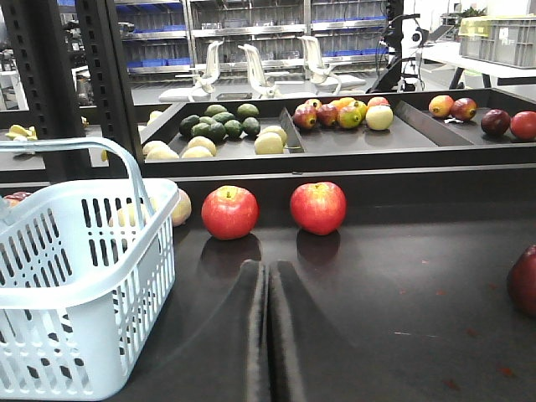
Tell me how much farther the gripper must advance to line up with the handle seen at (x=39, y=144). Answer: 30.9 cm.
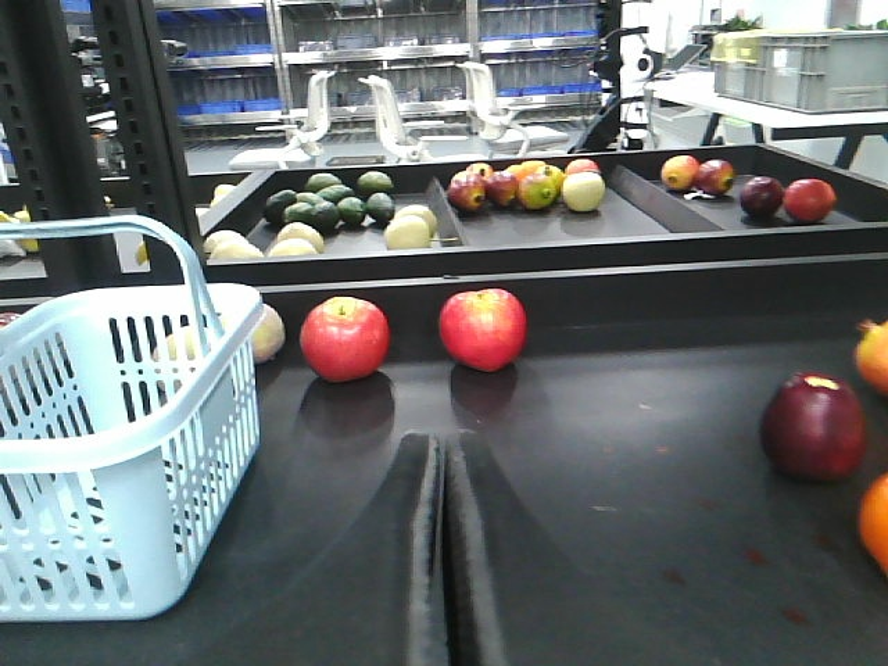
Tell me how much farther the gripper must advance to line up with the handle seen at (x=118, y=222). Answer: 36.0 cm.
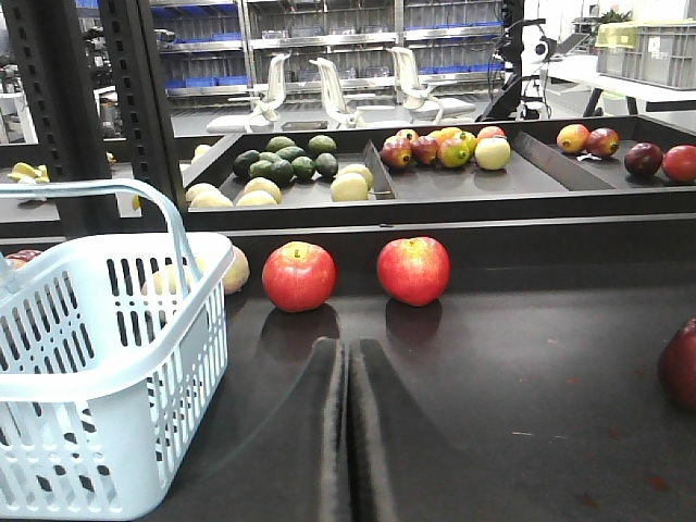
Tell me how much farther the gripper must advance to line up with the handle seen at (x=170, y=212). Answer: 30.8 cm.
